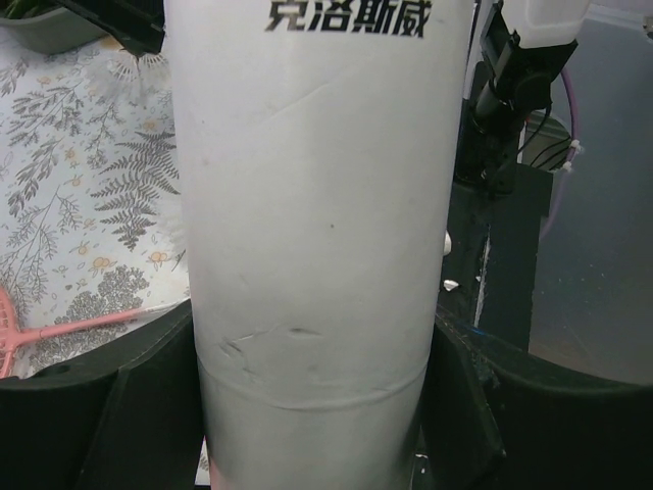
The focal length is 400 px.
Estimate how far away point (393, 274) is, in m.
0.08
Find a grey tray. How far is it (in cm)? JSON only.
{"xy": [57, 31], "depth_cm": 49.3}
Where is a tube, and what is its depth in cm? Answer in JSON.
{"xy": [316, 123], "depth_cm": 6.6}
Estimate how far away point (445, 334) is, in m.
0.10
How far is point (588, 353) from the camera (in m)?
0.40
